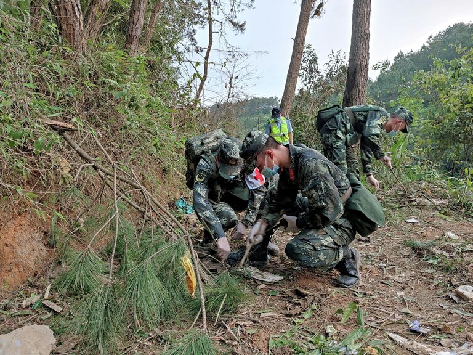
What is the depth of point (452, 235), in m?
3.533
